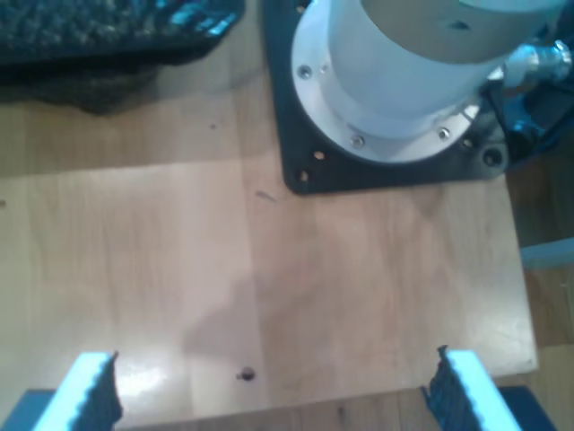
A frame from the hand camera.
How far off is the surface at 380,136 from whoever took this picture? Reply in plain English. It's 31.4 centimetres away.
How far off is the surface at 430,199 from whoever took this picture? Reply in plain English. It's 35.0 centimetres away.
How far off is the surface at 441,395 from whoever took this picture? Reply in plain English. It's 12.4 centimetres away.
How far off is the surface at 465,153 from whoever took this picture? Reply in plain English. It's 33.7 centimetres away.
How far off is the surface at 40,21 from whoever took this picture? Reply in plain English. It's 24.5 centimetres away.
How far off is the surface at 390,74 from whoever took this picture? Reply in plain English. It's 24.8 centimetres away.
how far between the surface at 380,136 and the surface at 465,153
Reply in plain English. Best guess: 6.1 centimetres.
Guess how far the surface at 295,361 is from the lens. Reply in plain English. That's 32.8 centimetres.
